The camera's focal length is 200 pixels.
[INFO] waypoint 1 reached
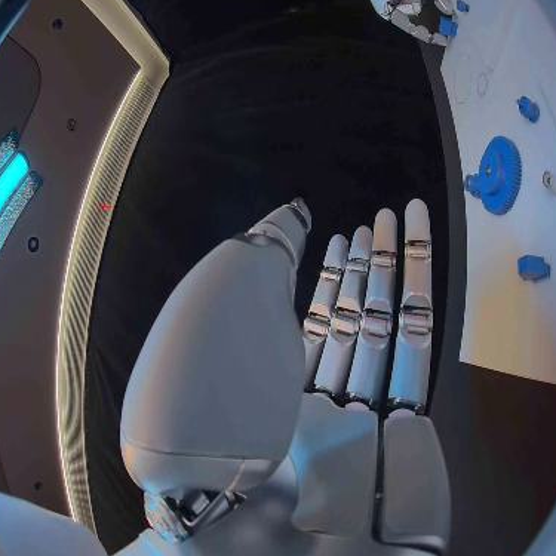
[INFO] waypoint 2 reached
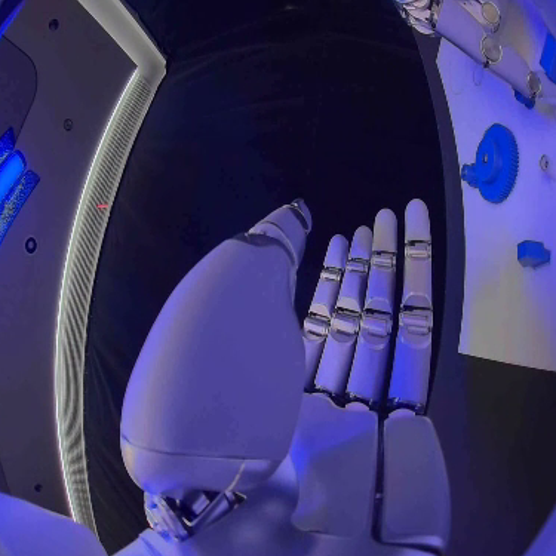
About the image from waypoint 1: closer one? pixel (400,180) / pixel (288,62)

pixel (400,180)

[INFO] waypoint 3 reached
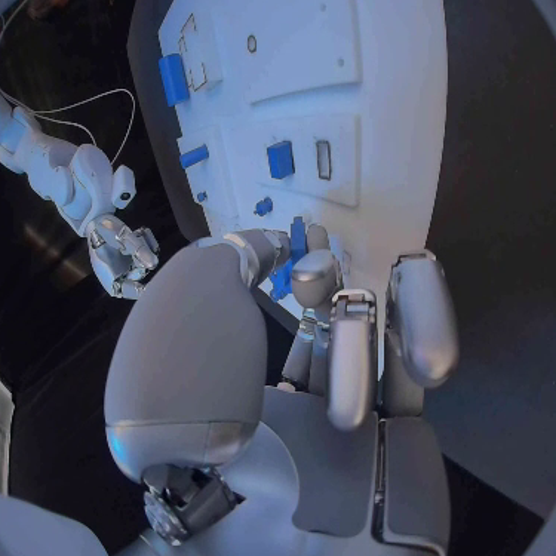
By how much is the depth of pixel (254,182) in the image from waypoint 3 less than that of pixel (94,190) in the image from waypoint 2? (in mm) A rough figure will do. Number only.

719

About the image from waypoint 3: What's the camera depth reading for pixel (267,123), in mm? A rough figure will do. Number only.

159

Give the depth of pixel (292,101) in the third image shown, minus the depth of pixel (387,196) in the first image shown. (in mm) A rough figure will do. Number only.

-377

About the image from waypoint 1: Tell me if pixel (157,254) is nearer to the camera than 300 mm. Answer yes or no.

no

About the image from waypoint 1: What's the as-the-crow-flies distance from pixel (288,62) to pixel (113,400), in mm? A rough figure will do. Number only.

1556

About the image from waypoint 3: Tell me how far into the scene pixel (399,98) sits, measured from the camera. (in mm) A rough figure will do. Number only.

83

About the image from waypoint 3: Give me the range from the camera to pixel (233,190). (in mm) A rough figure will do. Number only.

270

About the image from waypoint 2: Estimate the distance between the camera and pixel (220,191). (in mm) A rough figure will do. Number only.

697

